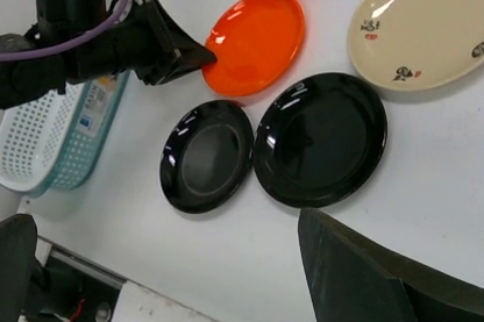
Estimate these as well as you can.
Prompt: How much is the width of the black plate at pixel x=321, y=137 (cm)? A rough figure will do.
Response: 15 centimetres

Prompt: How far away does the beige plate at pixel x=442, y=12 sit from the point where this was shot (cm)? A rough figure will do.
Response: 44 centimetres

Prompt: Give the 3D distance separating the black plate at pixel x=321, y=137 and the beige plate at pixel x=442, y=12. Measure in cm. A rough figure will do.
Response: 16 centimetres

